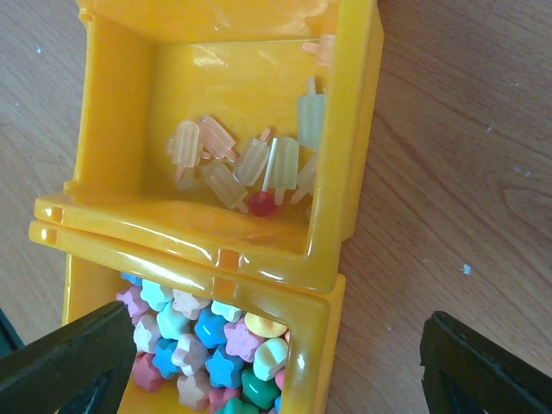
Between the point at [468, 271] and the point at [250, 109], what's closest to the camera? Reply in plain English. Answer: From the camera's viewpoint, the closer of the point at [468, 271] and the point at [250, 109] is the point at [468, 271].
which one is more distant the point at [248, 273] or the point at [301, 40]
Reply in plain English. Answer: Out of the point at [248, 273] and the point at [301, 40], the one further from the camera is the point at [301, 40].
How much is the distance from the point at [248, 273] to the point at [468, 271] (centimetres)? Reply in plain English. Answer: The real-world distance between the point at [248, 273] and the point at [468, 271] is approximately 10.6cm.
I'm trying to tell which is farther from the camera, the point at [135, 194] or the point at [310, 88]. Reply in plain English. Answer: Checking the point at [135, 194] against the point at [310, 88], the farther from the camera turns out to be the point at [135, 194].
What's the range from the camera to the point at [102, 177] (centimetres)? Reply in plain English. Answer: Looking through the camera, the point at [102, 177] is about 20.0cm away.
